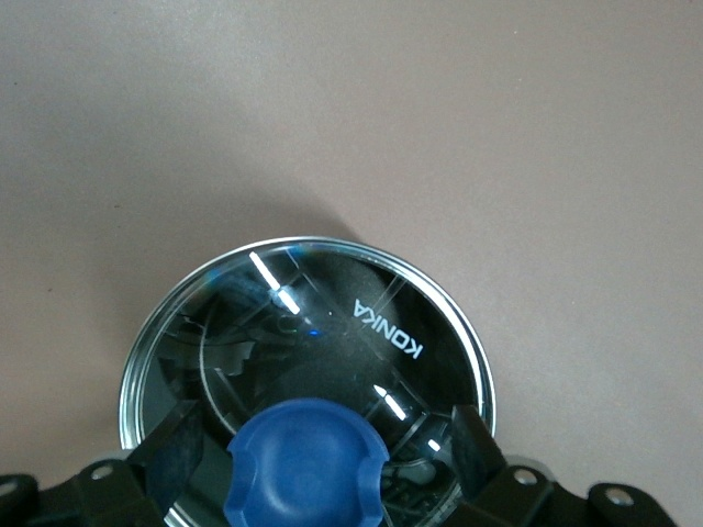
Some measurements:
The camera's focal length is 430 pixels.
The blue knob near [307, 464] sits 14.7 centimeters from the camera.
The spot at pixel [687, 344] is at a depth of 29.1 centimeters.
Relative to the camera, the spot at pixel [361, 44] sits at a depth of 25.7 centimeters.
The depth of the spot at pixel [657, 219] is 27.9 centimeters.
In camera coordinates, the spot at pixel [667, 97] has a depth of 27.0 centimeters.
